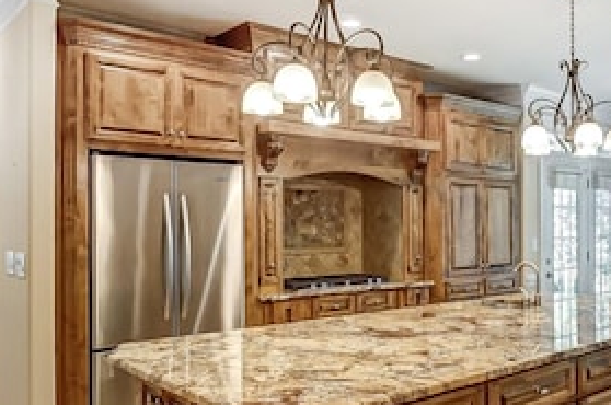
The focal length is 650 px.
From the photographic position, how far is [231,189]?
4.22 m

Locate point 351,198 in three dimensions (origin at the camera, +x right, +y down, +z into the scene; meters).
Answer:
(0.42, -0.04, 5.56)

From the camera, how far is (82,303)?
12.4 ft

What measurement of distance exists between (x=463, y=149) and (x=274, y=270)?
2.02m

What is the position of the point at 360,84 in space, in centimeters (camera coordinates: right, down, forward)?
(22, -45, 248)

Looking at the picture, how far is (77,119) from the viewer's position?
3.77 metres

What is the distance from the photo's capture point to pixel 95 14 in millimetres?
4291

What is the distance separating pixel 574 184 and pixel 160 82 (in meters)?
4.40

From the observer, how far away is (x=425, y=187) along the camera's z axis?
5.25m

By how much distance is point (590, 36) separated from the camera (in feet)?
13.8

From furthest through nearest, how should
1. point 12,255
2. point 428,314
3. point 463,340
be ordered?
point 12,255
point 428,314
point 463,340

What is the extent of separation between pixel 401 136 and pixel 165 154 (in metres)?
1.82

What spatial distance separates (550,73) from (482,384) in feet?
13.7

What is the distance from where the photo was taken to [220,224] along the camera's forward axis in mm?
4176

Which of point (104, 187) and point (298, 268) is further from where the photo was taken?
point (298, 268)

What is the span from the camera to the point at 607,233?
6.84 m

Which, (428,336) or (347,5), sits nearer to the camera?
(428,336)

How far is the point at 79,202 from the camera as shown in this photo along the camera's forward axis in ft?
12.4

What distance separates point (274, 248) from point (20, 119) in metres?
1.61

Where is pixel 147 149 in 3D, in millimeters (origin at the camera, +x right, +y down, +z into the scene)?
(-868, -305, 3990)

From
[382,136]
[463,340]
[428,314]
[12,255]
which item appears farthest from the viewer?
[382,136]

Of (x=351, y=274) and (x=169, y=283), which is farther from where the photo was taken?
(x=351, y=274)

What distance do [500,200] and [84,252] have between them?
11.5ft
